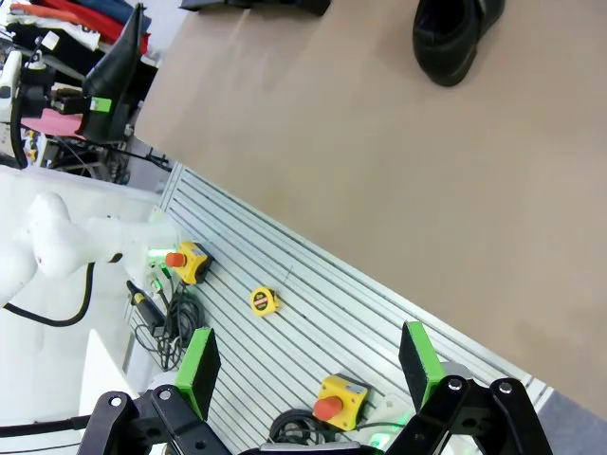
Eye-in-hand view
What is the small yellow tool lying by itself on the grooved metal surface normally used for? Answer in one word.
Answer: Measuring
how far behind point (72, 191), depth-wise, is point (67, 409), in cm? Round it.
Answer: 41
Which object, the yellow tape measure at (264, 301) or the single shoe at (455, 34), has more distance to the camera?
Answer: yellow tape measure
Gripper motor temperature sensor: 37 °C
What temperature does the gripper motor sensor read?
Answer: 37 °C
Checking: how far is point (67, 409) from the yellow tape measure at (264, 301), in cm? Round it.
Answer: 241
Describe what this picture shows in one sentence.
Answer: A robot gripper with black and green fingers is over a workspace with a brown tabletop, a grooved metal surface holding a tape measure, cables and yellow boxes with red buttons, and a black shoe near the top.
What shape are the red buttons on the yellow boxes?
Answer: Round
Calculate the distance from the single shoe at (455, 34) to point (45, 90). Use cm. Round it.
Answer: 60
